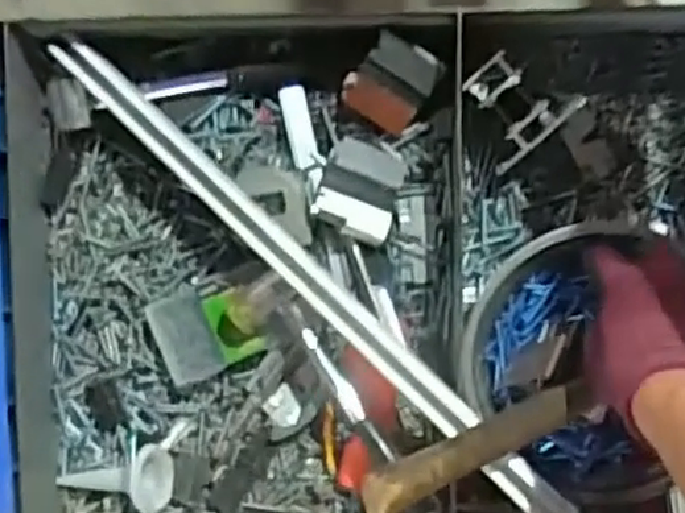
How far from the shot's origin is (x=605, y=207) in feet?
2.44

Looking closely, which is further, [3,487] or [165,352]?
[165,352]

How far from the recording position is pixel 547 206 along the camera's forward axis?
2.427 ft

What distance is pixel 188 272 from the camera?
0.76 metres

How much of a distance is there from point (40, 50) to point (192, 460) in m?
0.35

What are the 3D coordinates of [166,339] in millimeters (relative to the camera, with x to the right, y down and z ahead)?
(-144, 68, 753)

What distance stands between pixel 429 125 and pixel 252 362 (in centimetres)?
24.1

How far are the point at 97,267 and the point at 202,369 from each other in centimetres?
12.5

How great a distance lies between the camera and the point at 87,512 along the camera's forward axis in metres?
0.77

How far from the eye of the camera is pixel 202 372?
750mm

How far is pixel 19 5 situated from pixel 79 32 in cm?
62.8

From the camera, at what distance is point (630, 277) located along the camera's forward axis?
589mm

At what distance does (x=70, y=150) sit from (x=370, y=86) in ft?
0.82

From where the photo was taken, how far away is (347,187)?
73.0cm

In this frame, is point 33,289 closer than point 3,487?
No

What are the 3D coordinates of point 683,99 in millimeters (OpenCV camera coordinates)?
(278, -128, 744)

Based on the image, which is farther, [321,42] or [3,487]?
[321,42]

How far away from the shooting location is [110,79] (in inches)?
28.08

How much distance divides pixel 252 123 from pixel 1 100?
0.626 feet

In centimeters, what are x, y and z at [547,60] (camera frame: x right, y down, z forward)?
(16.9, -16.2, 75.6)

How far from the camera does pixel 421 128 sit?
2.428 ft
